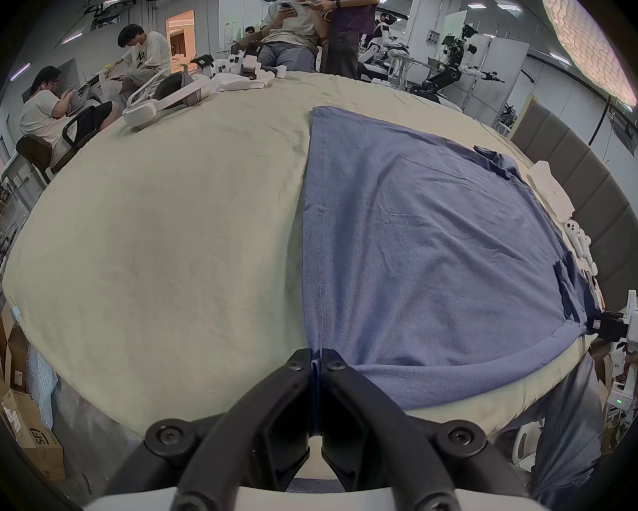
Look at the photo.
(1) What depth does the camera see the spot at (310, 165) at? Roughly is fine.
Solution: It's 24 cm away.
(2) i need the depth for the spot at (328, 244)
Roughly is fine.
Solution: Its depth is about 18 cm.
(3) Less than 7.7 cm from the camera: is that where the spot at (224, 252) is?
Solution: Nope.
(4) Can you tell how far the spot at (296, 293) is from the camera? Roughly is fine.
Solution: That's 15 cm.
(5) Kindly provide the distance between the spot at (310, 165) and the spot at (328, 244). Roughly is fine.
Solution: About 12 cm, straight-line.
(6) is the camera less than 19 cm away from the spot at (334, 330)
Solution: Yep.
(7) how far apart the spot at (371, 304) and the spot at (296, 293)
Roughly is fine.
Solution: Roughly 6 cm in a straight line.
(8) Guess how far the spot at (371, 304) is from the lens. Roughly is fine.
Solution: Somewhere near 15 cm.
